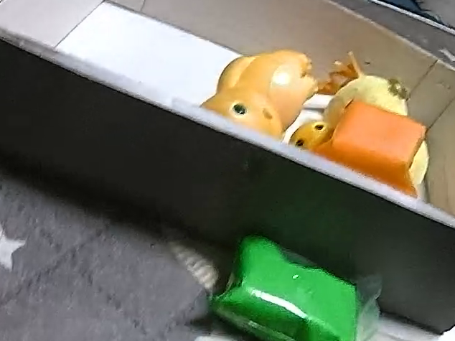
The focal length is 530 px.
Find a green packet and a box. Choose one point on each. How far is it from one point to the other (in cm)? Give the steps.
Green packet: pixel (283, 302), depth: about 21.7 cm
Box: pixel (56, 56), depth: about 19.8 cm
Difference across the image: about 13.5 cm
Depth difference = 21.7 - 19.8 = 1.9 cm
Total distance = sqrt(difference across the image^2 + depth difference^2) = sqrt(13.5^2 + 1.9^2) = 13.6 cm
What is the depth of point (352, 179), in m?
0.216
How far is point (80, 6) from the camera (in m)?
0.321
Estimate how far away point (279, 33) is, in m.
0.367
